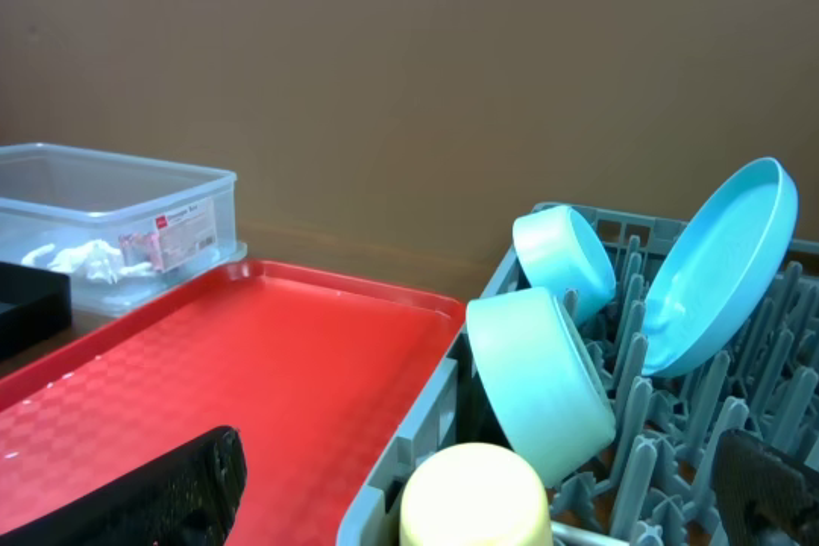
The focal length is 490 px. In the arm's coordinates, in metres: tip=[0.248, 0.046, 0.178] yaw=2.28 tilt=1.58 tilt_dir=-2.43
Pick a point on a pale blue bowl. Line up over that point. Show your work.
Pale blue bowl: at (721, 264)
Where the gripper would land: below the image
Gap right in the image: about 0.203 m
Gap up in the image: about 0.298 m
Image right, in the arm's axes = (cos(yaw), sin(yaw)) = (cos(2.28), sin(2.28)) = (-0.651, 0.759)
Image up, in the arm's axes = (-sin(yaw), cos(yaw)) = (-0.759, -0.651)
Move = gap right * image right + gap up * image up = 0.203 * (-0.651, 0.759) + 0.298 * (-0.759, -0.651) = (-0.358, -0.040) m
New position = tip + move = (0.248, 0.046) + (-0.358, -0.040) = (-0.110, 0.006) m
Length of the move = sqrt((-0.358)^2 + (-0.040)^2) = 0.360 m
Lined up before the move (within 0.02 m)? 0.360 >= 0.02, so no
